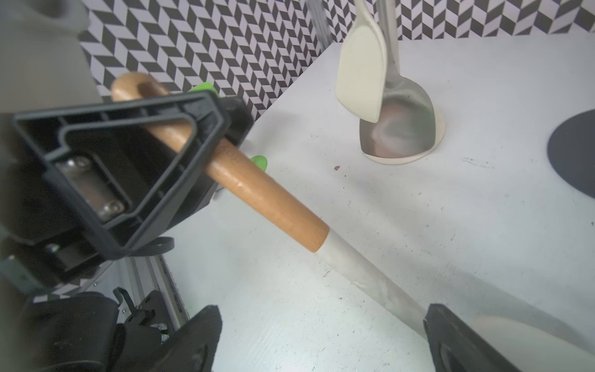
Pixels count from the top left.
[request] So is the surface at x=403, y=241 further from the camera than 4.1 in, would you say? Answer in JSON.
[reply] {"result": true}
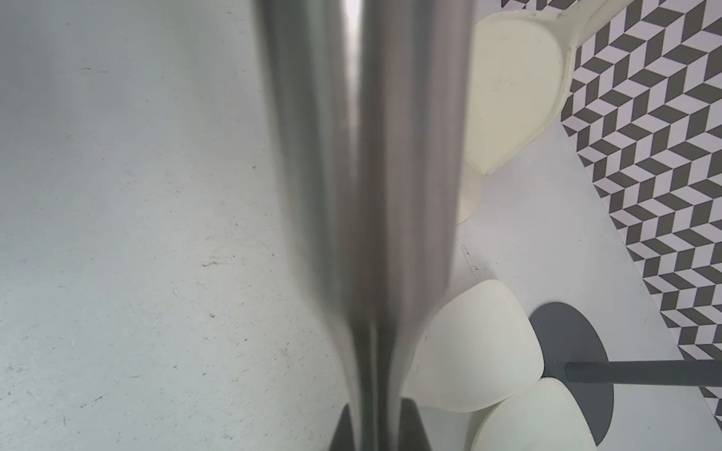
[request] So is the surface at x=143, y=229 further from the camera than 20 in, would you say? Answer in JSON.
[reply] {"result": false}
